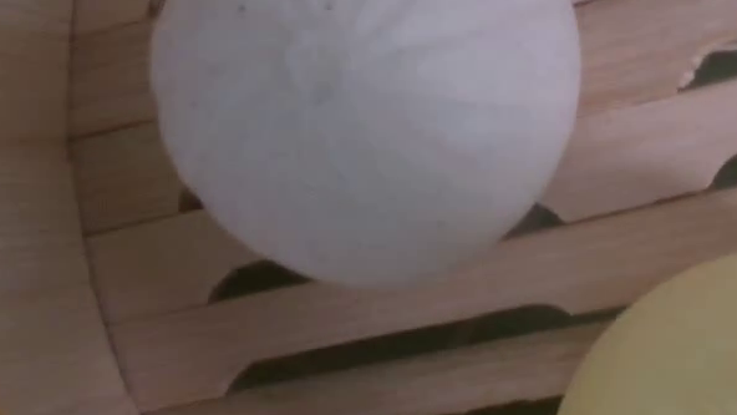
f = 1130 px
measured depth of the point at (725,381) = 112 mm
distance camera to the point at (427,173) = 123 mm
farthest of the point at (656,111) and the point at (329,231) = the point at (656,111)
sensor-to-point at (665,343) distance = 117 mm
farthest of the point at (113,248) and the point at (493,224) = the point at (113,248)
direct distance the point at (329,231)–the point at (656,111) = 50 mm
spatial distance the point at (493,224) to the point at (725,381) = 33 mm
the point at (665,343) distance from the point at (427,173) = 31 mm
